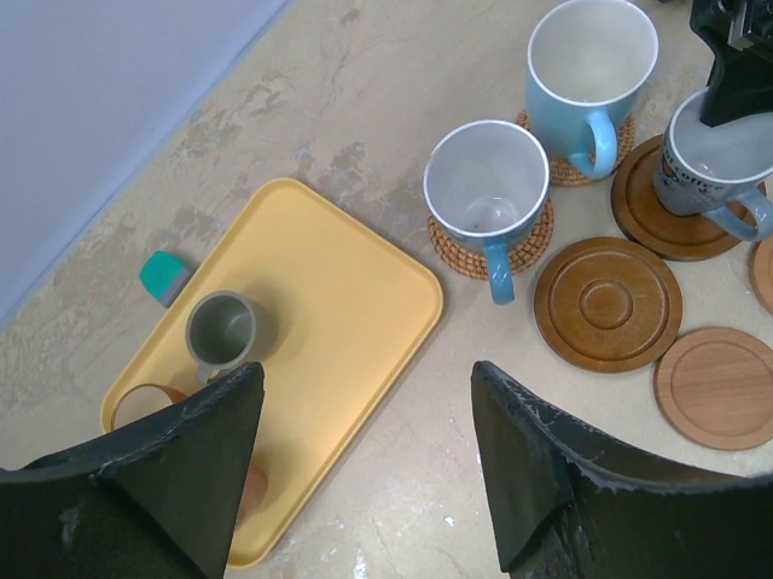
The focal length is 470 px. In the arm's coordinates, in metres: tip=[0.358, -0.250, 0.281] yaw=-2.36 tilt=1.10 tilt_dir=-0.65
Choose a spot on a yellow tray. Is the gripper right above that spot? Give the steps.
Yellow tray: at (355, 306)
Spot straight below the gripper: (458, 399)
Gap right in the picture: about -0.089 m
Gap up in the picture: about 0.082 m
Picture right, in the arm's axes = (cos(yaw), sin(yaw)) = (cos(-2.36), sin(-2.36)) = (-0.710, -0.704)
Picture up, in the arm's axes = (-sin(yaw), cos(yaw)) = (0.704, -0.710)
Move = gap right * picture right + gap up * picture up = -0.089 * (-0.710, -0.704) + 0.082 * (0.704, -0.710) = (0.121, 0.004) m
New position = tip + move = (0.358, -0.250) + (0.121, 0.004) = (0.479, -0.246) m
Length of the move = sqrt(0.121^2 + 0.004^2) = 0.121 m
Lined up (within 0.02 m)? 0.121 >= 0.02, so no
